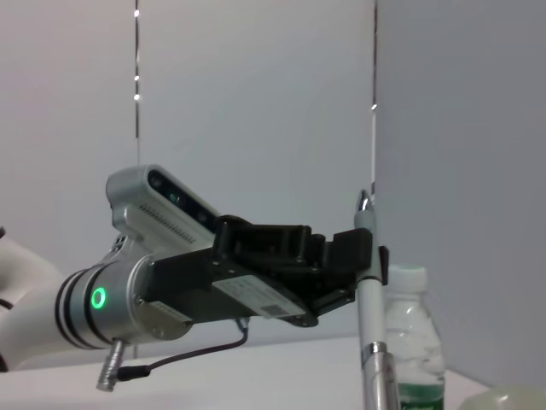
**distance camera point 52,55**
733 mm

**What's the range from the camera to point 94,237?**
757 mm

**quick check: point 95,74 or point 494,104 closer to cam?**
point 494,104

